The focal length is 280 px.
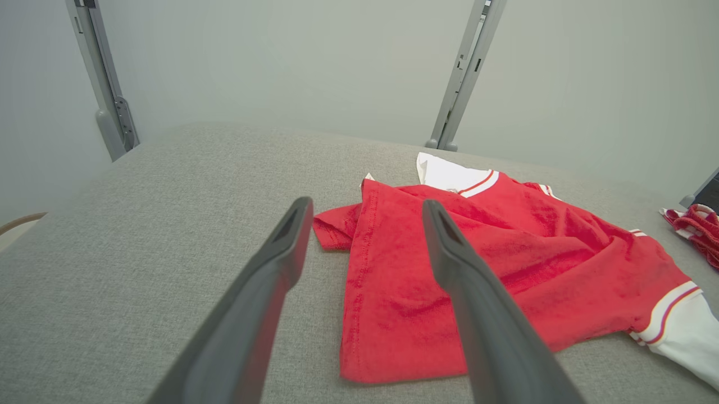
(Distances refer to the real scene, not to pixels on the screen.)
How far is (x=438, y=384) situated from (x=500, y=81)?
84.5 cm

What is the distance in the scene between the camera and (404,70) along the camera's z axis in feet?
2.572

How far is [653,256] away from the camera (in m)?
0.295

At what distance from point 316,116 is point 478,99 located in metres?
0.503

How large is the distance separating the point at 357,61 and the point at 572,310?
736 millimetres

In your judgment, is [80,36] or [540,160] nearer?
[80,36]

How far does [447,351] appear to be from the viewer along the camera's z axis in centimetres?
21.4

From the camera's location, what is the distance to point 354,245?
9.51 inches

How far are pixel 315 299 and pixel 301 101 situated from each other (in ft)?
2.344

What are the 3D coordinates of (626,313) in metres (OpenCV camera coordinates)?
(0.251, 0.115, 0.242)

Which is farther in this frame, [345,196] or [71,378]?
[345,196]

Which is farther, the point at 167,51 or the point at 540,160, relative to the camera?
the point at 540,160

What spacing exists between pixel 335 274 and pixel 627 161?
1214 mm

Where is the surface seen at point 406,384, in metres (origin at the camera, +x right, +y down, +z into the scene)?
(0.036, 0.144, 0.201)

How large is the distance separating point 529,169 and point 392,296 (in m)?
0.437

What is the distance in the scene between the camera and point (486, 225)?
0.952 feet

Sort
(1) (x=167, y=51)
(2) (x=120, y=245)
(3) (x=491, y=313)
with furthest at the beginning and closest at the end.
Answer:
(1) (x=167, y=51) → (2) (x=120, y=245) → (3) (x=491, y=313)

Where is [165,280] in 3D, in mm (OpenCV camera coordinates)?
(-165, 75, 228)

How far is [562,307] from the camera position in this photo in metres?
0.254

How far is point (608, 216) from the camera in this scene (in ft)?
1.361

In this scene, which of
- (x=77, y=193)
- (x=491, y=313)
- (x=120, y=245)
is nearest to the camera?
(x=491, y=313)

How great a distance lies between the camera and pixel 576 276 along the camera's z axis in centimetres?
26.8

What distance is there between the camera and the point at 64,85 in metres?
0.572
